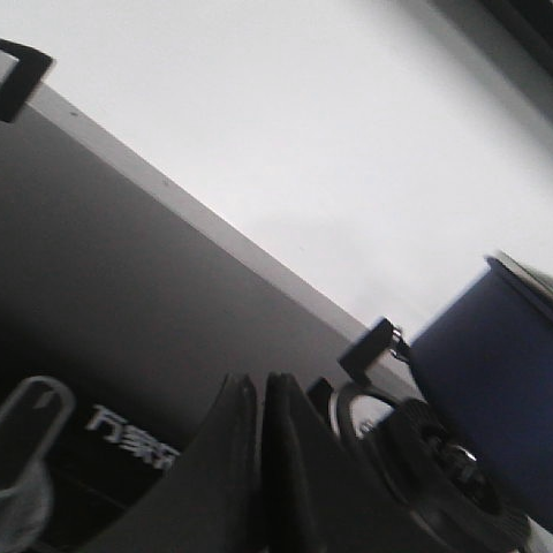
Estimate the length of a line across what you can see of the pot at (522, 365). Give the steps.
Physical span ≈ 12.6 cm
Opposite edges: (521, 266), (521, 507)
Span in pixels = 507 - 266 = 241 px
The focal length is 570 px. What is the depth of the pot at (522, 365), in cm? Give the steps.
Distance from the camera = focal length × physical span / span in pixels = 570 × 12.6 / 241 = 29.8 cm
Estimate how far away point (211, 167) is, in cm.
55.8
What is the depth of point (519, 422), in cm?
29.2
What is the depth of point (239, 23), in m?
0.51
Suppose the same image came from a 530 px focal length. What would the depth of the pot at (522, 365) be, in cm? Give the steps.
Distance from the camera = focal length × physical span / span in pixels = 530 × 12.6 / 241 = 27.7 cm
